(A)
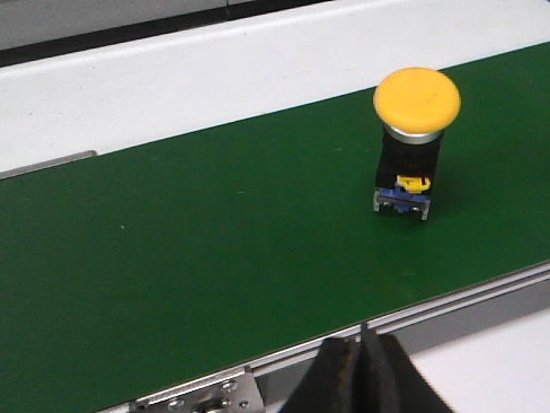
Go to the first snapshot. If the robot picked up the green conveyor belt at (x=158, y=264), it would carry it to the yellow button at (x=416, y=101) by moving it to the right in the frame.
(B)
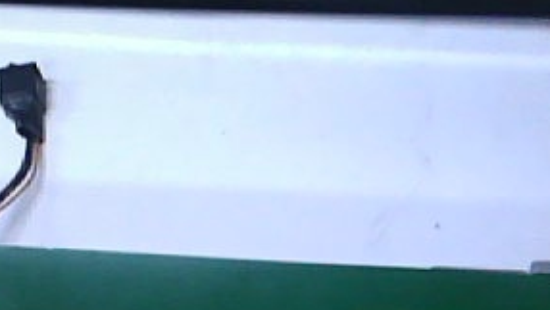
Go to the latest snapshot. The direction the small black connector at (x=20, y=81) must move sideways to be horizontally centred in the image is right.
